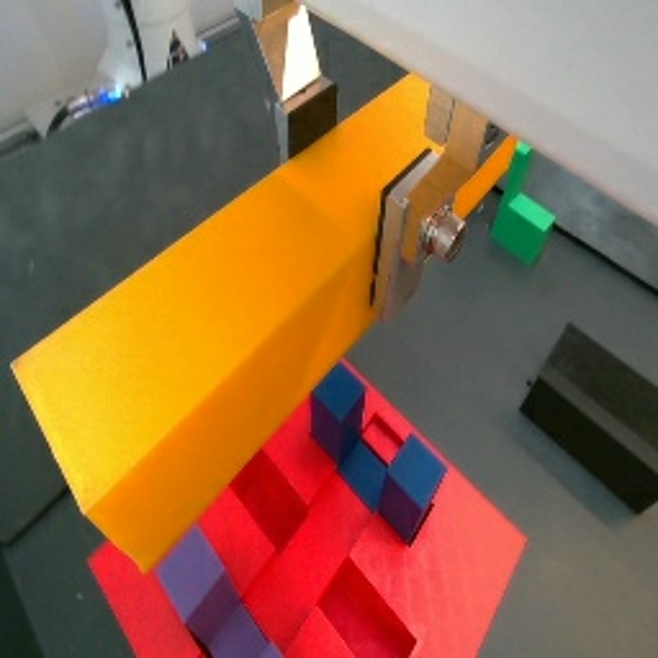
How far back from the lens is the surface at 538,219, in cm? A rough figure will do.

49 cm

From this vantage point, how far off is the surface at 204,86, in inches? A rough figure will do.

17 in

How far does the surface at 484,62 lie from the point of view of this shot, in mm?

60 mm

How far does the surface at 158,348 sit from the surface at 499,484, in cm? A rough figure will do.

36 cm

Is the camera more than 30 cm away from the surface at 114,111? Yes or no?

yes

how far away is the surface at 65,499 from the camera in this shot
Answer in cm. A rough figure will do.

36 cm

